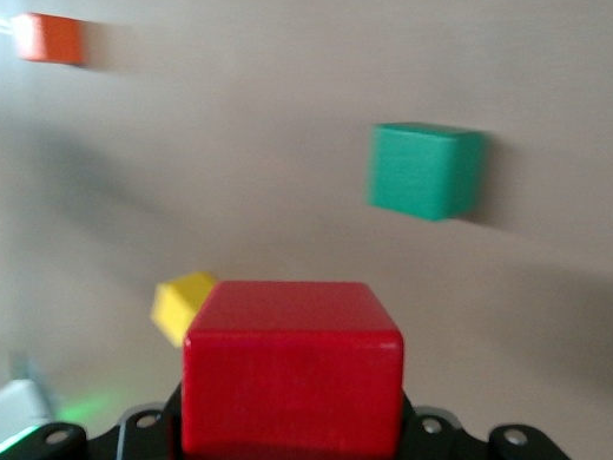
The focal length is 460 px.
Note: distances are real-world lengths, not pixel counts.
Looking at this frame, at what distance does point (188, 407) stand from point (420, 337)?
0.249m

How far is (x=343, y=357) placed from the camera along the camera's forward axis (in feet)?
0.333

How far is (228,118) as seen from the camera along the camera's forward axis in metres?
0.410

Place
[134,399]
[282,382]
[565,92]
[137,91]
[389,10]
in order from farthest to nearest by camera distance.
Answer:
[134,399], [137,91], [389,10], [565,92], [282,382]

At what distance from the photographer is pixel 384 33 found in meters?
0.295

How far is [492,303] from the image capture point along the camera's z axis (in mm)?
285

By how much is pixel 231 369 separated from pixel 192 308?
0.341 metres

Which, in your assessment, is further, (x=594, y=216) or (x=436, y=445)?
(x=594, y=216)

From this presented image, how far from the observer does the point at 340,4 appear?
0.312m

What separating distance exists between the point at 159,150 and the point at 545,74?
37.9 cm

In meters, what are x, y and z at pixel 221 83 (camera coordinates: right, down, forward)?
(-0.076, -0.131, 0.406)

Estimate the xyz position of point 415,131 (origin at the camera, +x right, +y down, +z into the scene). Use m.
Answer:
(0.059, -0.053, 0.242)

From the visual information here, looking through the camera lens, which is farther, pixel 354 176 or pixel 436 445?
pixel 354 176

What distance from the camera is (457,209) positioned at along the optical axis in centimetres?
25.8

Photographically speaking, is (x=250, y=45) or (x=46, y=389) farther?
(x=46, y=389)

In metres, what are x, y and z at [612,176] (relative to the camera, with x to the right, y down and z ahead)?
(0.160, -0.028, 0.228)

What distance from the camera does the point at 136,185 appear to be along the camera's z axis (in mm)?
532

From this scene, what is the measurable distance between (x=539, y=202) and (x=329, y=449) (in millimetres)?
208

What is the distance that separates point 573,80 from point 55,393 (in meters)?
0.932

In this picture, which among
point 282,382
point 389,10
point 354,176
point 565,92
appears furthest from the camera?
point 354,176

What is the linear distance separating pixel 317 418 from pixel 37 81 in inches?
28.22

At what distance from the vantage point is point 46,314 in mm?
802

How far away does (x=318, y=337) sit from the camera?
0.102 m
